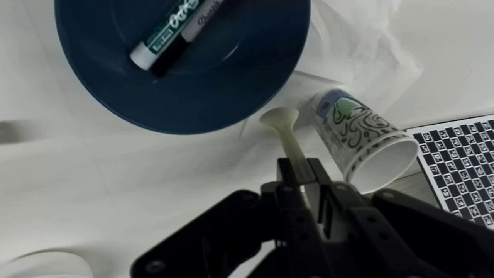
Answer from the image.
Input: the paper cup at (373, 150) how wide
[inches]
Output: 3
Input: Give the 3D distance separating the spoon at (278, 119) and the paper cup at (373, 150). [inches]
Output: 6
Input: What's your best estimate of how long the paper cup at (373, 150) is (inches)?
Output: 5
